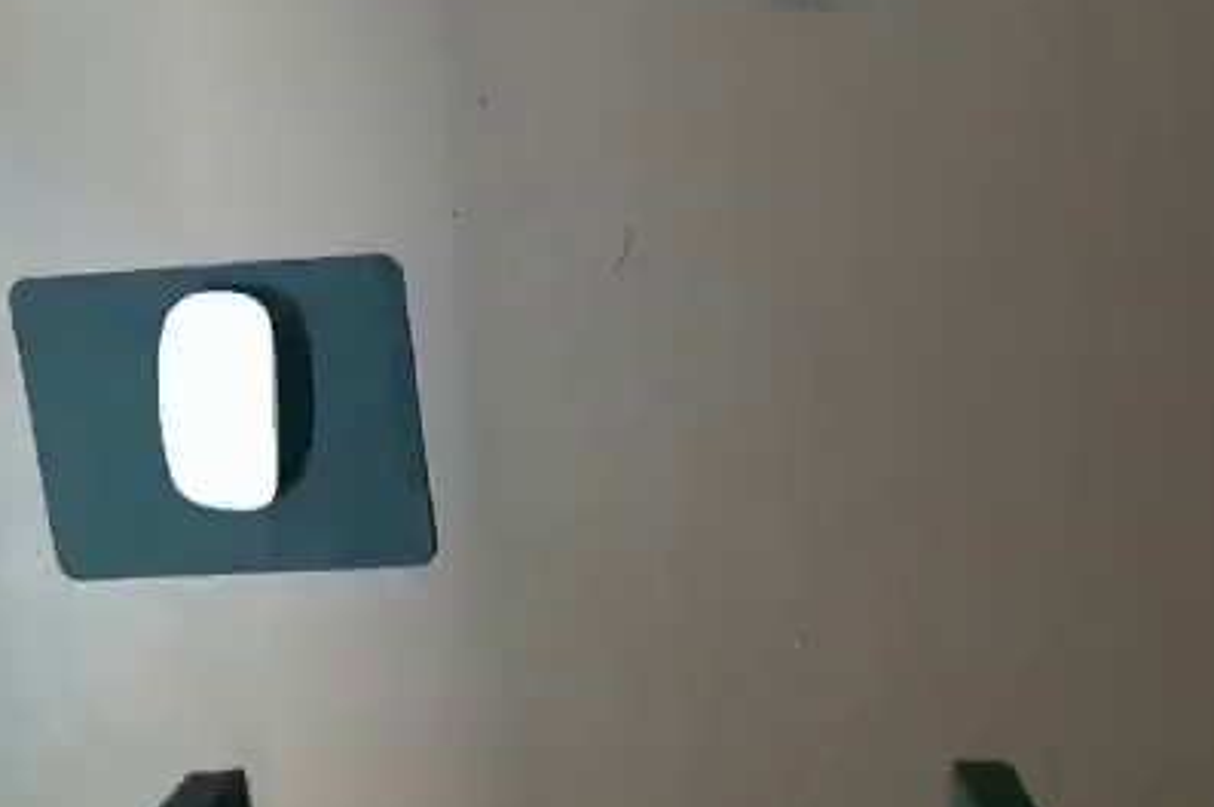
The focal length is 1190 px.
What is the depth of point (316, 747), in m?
0.638
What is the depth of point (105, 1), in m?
0.573
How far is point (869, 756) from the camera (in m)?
0.617
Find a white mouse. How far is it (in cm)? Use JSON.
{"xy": [215, 353], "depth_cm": 58.3}
